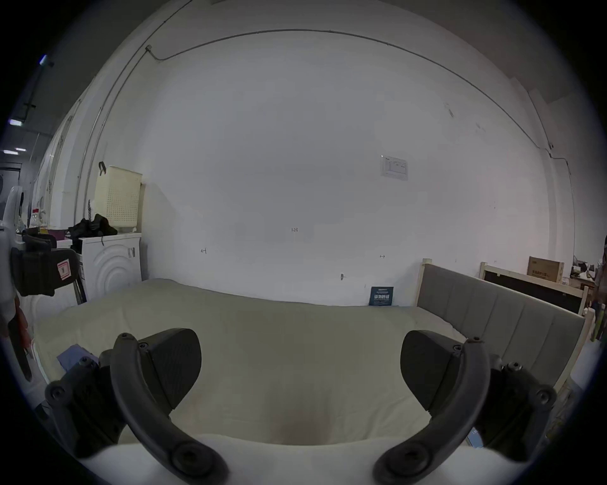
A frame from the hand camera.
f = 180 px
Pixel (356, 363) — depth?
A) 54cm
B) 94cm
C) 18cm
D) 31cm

A)

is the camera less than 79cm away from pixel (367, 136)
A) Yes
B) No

B)

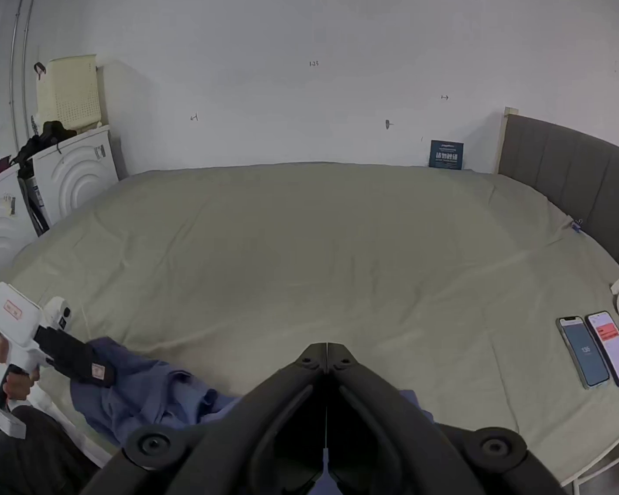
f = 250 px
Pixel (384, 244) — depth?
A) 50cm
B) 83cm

A)

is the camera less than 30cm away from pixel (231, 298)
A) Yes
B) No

B)

